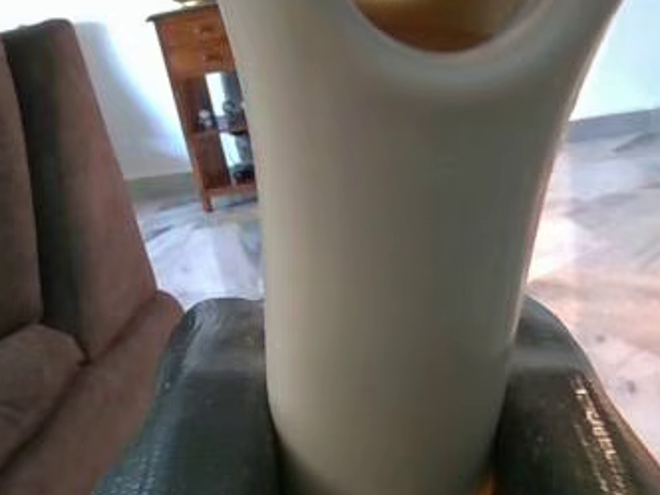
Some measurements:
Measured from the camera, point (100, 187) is ninety-seven centimetres away.
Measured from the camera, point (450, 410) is six centimetres away.
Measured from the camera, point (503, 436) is seven centimetres away.
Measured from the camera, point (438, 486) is six centimetres away.
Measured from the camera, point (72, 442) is eighty-five centimetres away.
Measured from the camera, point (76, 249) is ninety-two centimetres away.
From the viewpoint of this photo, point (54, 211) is ninety-one centimetres away.
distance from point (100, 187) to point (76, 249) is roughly nine centimetres
